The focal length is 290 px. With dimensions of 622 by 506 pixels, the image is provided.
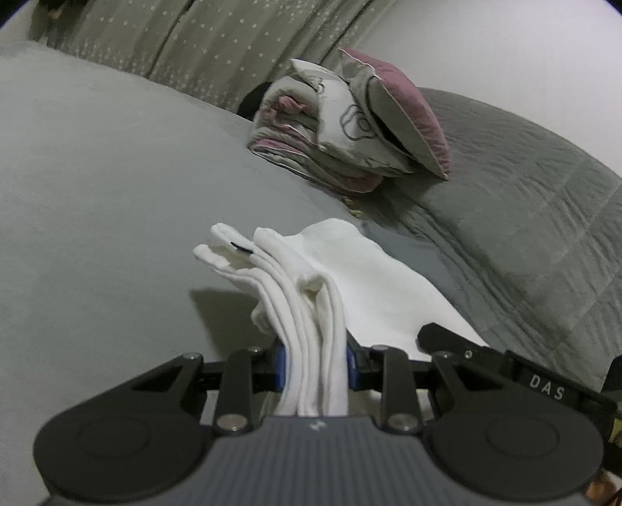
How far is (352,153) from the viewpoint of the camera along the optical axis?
0.846 metres

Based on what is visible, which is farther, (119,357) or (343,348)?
(119,357)

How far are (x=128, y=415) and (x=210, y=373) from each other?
0.124 ft

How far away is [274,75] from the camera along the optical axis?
6.350 feet

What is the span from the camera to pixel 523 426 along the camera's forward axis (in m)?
0.049

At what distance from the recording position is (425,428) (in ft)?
0.191

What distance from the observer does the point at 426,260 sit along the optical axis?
529 millimetres

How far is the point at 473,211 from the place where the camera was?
743 millimetres

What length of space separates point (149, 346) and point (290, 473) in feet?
0.703

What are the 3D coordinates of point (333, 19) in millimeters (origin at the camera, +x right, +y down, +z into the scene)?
(127, -2051, 1728)

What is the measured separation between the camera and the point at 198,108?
0.983 m

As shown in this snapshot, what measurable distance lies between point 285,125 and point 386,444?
97.0 centimetres

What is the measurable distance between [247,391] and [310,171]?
3.074ft

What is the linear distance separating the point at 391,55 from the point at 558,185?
1.534 meters

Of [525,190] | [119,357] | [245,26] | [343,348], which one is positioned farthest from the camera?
[245,26]

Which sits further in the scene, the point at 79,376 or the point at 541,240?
the point at 541,240

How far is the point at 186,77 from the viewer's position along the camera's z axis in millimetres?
1712

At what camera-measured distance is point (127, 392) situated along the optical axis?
0.063 m

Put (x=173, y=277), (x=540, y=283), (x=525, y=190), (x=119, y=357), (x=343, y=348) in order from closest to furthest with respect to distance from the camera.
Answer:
(x=343, y=348) < (x=119, y=357) < (x=173, y=277) < (x=540, y=283) < (x=525, y=190)

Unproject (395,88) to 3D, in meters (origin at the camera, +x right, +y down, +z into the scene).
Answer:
(0.207, -0.481, 0.643)

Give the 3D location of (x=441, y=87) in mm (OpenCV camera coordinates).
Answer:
(615, -902, 1143)

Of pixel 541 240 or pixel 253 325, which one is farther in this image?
pixel 541 240

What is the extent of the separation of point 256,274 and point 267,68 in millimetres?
2377
